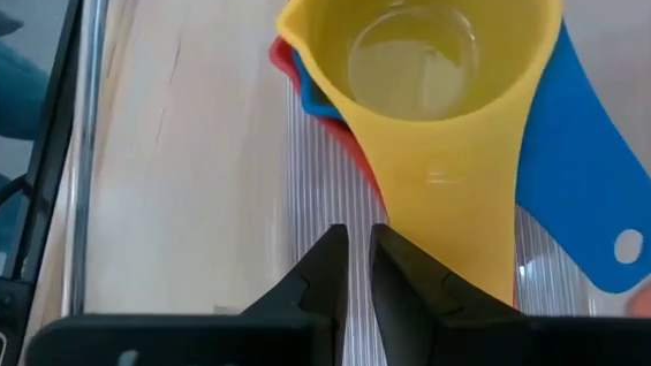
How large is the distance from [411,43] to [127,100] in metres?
0.15

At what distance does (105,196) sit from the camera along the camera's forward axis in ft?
0.64

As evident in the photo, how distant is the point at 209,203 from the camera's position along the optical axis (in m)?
0.18

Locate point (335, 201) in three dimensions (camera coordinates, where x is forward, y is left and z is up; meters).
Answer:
(0.173, -0.005, -0.009)

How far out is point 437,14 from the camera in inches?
4.94

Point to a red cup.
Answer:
[282, 56]

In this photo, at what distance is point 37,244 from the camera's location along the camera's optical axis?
0.643 ft

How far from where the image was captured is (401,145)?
10.2cm

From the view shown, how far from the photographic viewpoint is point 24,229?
198mm

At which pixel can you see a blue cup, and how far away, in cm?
(596, 221), 10.3 cm

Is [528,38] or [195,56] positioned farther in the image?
[195,56]

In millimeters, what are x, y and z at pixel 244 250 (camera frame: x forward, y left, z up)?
(177, 38, -32)

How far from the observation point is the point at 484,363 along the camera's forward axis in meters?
0.05

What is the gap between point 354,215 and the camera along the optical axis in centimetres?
17.0

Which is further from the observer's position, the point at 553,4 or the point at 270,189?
the point at 270,189

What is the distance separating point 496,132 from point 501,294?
0.145 ft

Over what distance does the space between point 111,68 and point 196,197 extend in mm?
92

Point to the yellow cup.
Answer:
[434,71]

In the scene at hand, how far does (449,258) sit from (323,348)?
66 millimetres

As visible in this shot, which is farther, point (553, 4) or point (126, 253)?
point (126, 253)
